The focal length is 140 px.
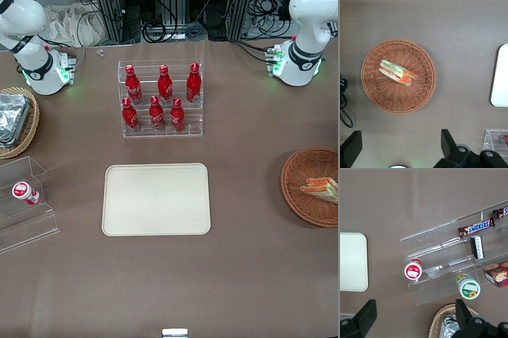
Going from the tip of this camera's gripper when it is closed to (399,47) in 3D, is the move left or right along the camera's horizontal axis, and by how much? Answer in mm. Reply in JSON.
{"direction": "left", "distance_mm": 80}

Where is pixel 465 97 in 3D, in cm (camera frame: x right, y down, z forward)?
(18.1, 5.8, 59.8)

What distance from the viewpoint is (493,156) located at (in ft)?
0.309

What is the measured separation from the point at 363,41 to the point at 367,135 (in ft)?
1.396

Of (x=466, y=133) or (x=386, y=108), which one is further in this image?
(x=466, y=133)

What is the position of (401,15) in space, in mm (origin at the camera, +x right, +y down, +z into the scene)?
(-89, -270, 535)

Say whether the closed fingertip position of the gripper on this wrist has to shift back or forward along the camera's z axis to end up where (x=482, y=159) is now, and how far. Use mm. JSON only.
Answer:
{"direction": "back", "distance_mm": 67}

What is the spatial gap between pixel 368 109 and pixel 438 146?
37.2 cm

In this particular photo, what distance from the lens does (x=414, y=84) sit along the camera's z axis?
57.8 centimetres

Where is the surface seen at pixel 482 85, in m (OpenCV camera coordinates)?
(0.251, 0.005, 0.588)

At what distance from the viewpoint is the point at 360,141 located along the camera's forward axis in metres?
0.140

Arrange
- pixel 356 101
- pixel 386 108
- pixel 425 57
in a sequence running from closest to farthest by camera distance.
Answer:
pixel 425 57 < pixel 386 108 < pixel 356 101

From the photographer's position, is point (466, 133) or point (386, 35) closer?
point (386, 35)

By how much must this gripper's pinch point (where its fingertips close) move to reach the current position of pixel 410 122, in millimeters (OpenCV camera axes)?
(-44, 123, 458)

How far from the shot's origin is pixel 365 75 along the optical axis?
1.749ft

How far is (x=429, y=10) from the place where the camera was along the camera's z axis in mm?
532

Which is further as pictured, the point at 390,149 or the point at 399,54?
the point at 390,149

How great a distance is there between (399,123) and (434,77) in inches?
10.77

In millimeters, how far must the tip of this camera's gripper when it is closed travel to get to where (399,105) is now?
425

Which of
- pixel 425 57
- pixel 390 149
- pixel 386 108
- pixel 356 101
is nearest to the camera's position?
pixel 425 57

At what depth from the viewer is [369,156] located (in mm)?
654

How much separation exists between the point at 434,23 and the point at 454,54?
0.146m

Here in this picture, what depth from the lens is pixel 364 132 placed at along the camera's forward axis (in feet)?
2.063

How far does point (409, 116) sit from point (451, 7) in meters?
0.488

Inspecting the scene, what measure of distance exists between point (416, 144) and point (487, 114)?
35.7 cm

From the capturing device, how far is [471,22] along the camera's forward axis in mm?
541

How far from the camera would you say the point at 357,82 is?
58.4 cm
